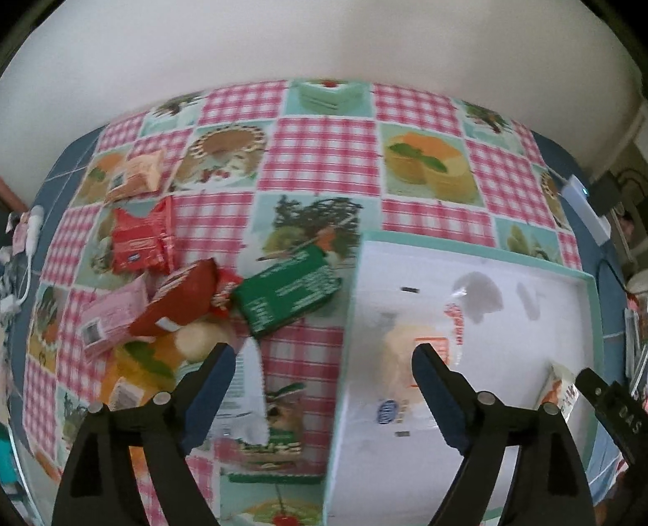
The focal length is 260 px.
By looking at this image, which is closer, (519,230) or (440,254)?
(440,254)

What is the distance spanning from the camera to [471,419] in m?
0.059

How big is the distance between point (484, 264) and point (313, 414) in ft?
0.627

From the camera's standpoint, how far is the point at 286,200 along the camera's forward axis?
23.5 centimetres

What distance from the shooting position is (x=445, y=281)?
0.197 metres

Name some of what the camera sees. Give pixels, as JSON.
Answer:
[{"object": "round cake packet", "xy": [410, 358]}]

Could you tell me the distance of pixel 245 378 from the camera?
0.440ft

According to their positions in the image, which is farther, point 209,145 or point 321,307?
point 209,145

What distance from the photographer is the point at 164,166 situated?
266 mm

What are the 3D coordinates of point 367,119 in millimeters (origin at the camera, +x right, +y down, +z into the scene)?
(54, -180, 279)

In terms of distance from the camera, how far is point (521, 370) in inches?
6.36

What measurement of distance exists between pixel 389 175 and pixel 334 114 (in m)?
0.117

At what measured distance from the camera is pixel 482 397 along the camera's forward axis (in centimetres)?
6.6

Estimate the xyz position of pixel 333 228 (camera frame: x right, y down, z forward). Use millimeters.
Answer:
(9, -30, 222)

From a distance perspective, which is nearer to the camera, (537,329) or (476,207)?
(537,329)

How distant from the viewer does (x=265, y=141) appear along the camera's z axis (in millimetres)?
271

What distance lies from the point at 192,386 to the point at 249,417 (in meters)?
0.066

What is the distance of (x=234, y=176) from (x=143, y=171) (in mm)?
114
